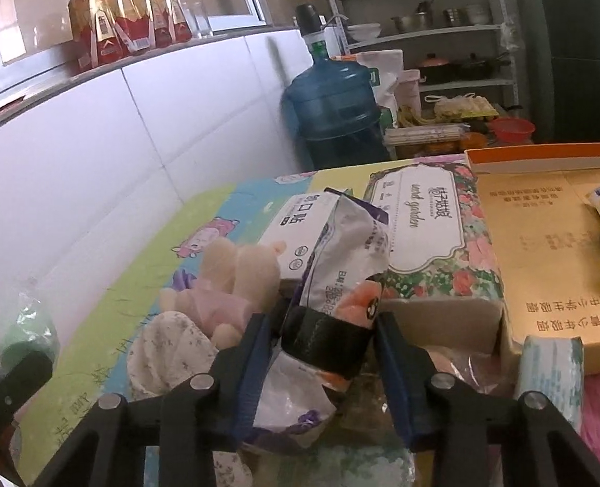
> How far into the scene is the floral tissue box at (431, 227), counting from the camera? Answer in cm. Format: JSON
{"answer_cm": 16.0}
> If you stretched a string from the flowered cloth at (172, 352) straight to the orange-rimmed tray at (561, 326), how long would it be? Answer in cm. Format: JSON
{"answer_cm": 20.8}
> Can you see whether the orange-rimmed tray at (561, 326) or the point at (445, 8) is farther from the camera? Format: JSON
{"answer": "point at (445, 8)"}
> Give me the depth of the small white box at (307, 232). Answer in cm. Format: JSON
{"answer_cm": 17.9}
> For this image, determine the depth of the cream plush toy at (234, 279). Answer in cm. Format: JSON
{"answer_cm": 14.9}
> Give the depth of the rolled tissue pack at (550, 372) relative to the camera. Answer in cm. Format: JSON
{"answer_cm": 8.0}
